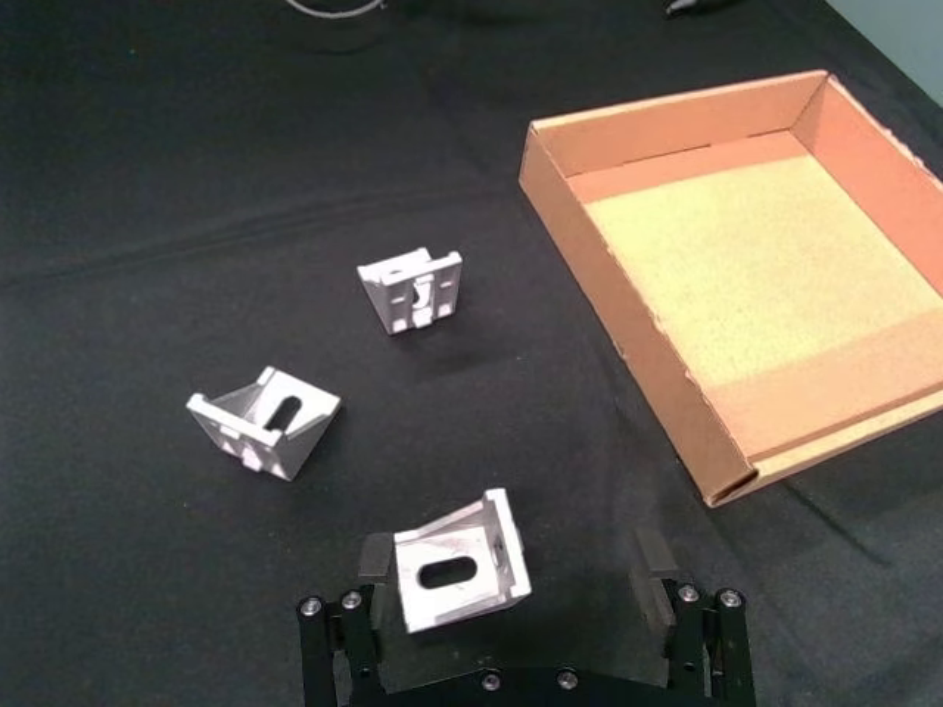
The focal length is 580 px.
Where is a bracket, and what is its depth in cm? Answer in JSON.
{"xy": [254, 430], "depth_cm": 19.6}
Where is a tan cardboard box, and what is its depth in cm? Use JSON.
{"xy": [747, 231], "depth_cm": 32.5}
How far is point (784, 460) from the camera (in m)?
0.211
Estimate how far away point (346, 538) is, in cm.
22.1
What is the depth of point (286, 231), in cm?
29.3
